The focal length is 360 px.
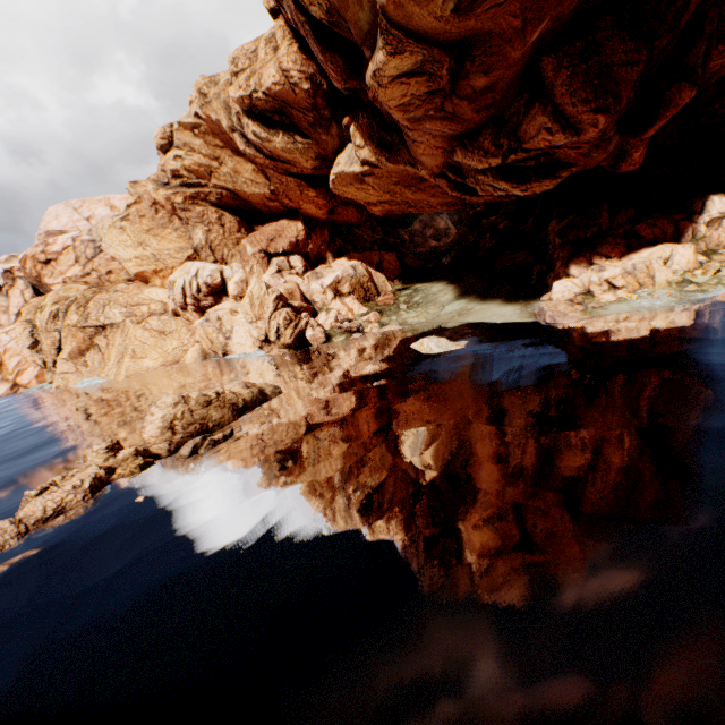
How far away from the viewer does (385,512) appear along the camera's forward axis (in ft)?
35.8

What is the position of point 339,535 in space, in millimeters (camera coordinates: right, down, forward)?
(-666, 4952, 10391)

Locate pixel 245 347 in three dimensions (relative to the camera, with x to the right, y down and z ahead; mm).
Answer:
(-15050, -1963, 46531)

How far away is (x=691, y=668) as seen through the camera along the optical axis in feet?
18.8

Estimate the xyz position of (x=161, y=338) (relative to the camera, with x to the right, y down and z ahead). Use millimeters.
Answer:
(-30144, -3651, 54344)

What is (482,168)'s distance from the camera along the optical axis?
27609 millimetres

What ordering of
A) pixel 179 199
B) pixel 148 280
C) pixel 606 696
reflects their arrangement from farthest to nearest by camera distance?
pixel 148 280 > pixel 179 199 > pixel 606 696

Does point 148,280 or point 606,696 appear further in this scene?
point 148,280

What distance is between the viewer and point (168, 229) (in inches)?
2297

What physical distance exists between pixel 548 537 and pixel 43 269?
3641 inches

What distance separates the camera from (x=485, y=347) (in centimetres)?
2566

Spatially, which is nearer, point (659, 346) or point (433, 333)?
point (659, 346)

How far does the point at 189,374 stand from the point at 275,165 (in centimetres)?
2620

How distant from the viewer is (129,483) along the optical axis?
666 inches

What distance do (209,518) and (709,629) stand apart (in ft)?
42.9

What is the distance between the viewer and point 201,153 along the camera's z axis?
49.1m

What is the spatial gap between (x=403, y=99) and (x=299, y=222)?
105 ft

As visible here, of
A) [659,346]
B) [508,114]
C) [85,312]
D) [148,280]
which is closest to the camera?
[659,346]

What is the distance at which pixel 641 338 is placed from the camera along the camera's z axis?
2048 centimetres

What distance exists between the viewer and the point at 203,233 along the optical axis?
55.8 m

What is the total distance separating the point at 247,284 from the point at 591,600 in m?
49.0

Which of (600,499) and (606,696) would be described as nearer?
(606,696)

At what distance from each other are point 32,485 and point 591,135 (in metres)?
40.0
